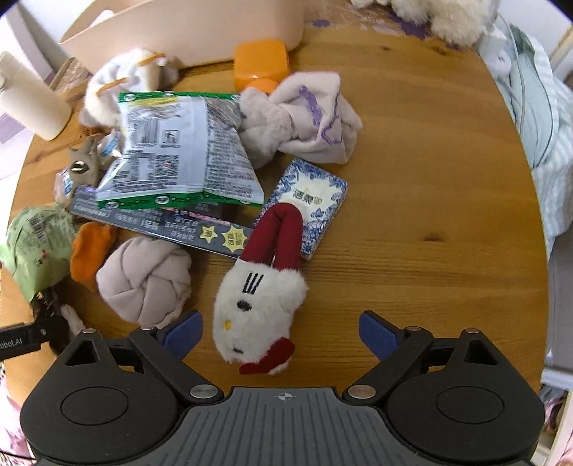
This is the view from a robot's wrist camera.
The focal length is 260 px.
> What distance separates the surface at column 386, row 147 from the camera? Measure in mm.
The surface at column 386, row 147 sits 214 millimeters from the camera.
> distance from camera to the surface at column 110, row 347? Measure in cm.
Along the camera's viewing axis, the surface at column 110, row 347 is 7.3 centimeters out.
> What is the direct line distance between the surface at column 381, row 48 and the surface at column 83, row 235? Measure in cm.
Between the surface at column 381, row 48 and the surface at column 83, row 235, the distance is 37.6 centimeters.
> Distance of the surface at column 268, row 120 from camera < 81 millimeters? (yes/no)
no
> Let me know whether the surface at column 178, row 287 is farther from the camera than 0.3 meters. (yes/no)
no
